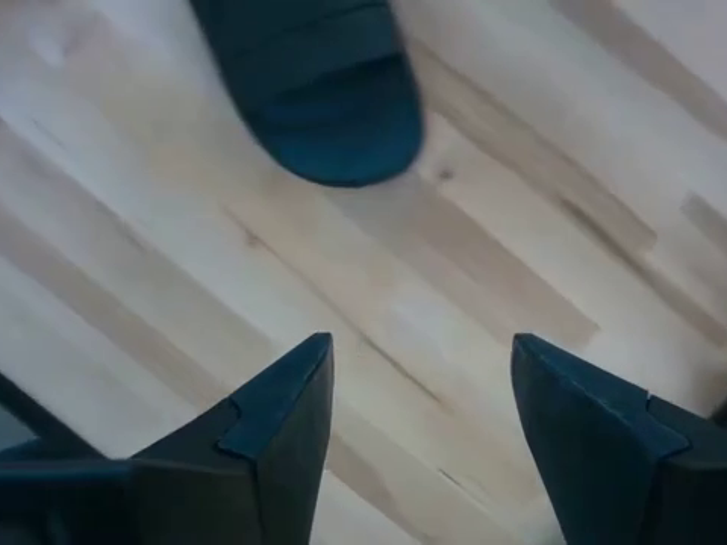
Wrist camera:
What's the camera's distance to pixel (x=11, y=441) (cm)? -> The depth is 34.4 centimeters.
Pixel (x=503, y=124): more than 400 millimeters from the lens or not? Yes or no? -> No.
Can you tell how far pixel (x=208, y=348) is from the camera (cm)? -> Estimated at 31.3 centimeters.
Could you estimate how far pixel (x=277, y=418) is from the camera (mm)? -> Roughly 68 millimeters from the viewpoint.
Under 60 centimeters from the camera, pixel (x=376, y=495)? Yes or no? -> Yes.
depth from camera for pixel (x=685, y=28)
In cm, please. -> Roughly 24.0 centimeters from the viewpoint.
